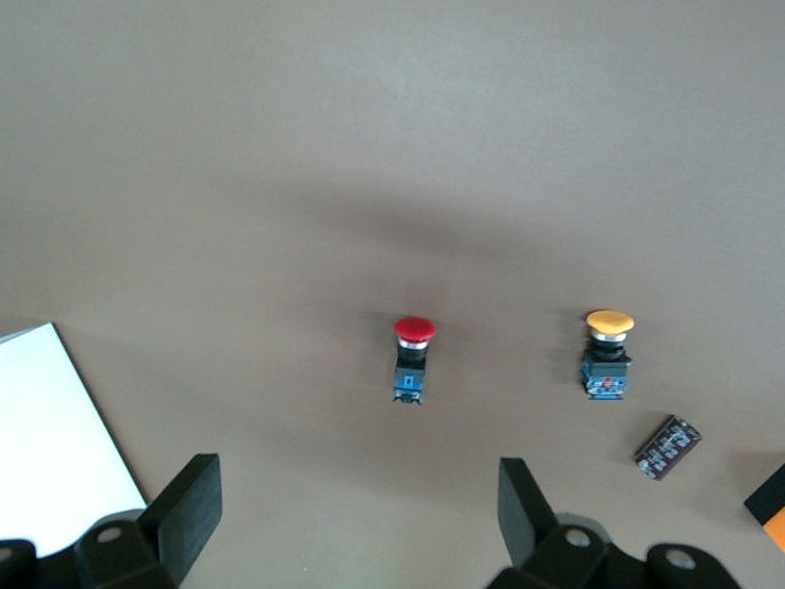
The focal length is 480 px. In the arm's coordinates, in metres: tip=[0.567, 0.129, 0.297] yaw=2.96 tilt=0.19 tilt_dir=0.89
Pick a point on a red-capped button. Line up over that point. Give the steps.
Red-capped button: pixel (415, 330)
Spot straight below the gripper: (409, 272)
Error right in the image ≈ 0.007 m
Error up in the image ≈ -0.050 m
Image right, in the arm's axes = (cos(yaw), sin(yaw)) = (cos(2.96), sin(2.96)) = (-0.984, 0.181)
Image up, in the arm's axes = (-sin(yaw), cos(yaw)) = (-0.181, -0.984)
Move = error right × image right + error up × image up = 0.007 × (-0.984, 0.181) + (-0.050) × (-0.181, -0.984) = (0.002, 0.050) m
Goal = tip + move = (0.567, 0.129) + (0.002, 0.050) = (0.569, 0.179) m
Length of the move = √(0.002² + 0.050²) = 0.050 m
Lined up before moving (within 0.02 m)? 0.050 ≥ 0.02, so no
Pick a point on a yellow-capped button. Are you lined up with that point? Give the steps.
Yellow-capped button: pixel (606, 322)
Spot straight below the gripper: (409, 272)
Error right in the image ≈ 0.179 m
Error up in the image ≈ -0.039 m
Image right, in the arm's axes = (cos(yaw), sin(yaw)) = (cos(2.96), sin(2.96)) = (-0.984, 0.181)
Image up, in the arm's axes = (-sin(yaw), cos(yaw)) = (-0.181, -0.984)
Move = error right × image right + error up × image up = 0.179 × (-0.984, 0.181) + (-0.039) × (-0.181, -0.984) = (-0.169, 0.071) m
Goal = tip + move = (0.567, 0.129) + (-0.169, 0.071) = (0.398, 0.200) m
Length of the move = √((-0.169)² + 0.071²) = 0.183 m
Lined up (within 0.02 m)? 0.183 ≥ 0.02, so no
